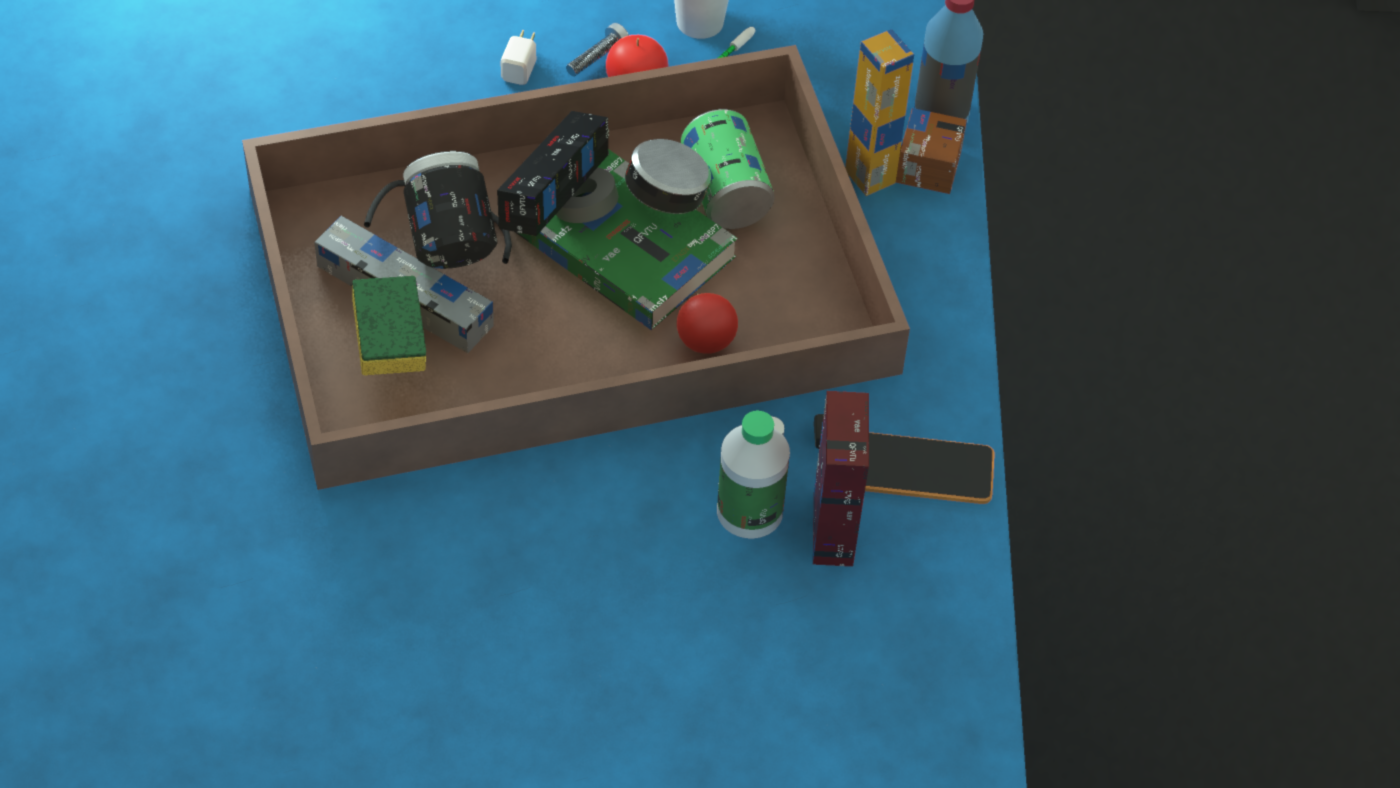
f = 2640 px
point-to-point distance the sponge at (389,325)–the box at (840,478) (m): 0.49
the box at (840,478) observed depth (m): 2.42
depth of the phone at (930,468) (m): 2.60
farther item, the sponge at (389,325) vs the surface at (1310,157): surface at (1310,157)
